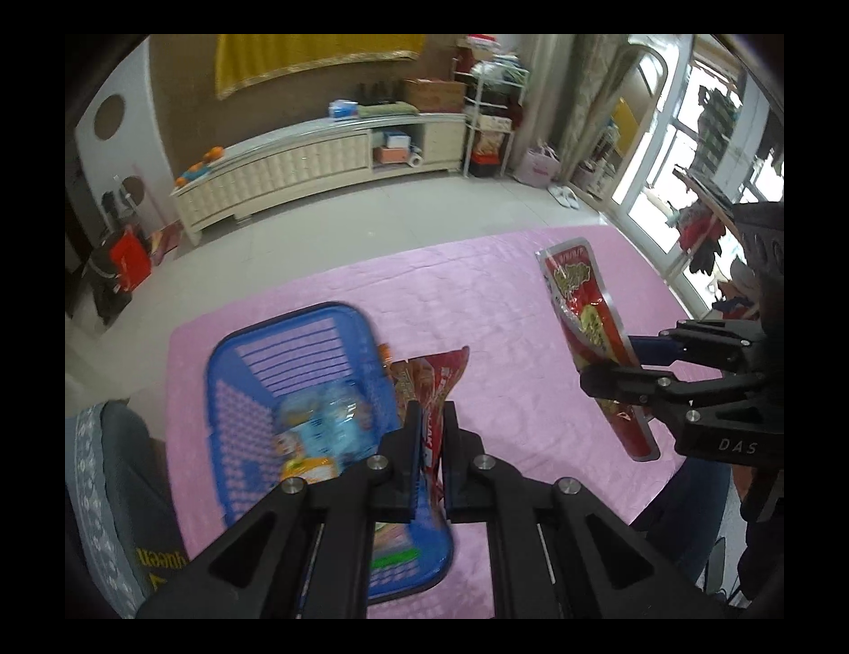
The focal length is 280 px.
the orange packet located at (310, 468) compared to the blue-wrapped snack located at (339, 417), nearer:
orange packet
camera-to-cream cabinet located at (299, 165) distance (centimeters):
106.9
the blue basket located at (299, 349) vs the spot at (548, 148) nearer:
blue basket located at (299, 349)
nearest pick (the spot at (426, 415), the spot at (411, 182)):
spot at (426, 415)
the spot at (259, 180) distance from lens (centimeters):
102.0
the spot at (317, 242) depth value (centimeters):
111.8
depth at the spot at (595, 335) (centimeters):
15.5
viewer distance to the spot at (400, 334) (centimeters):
36.5
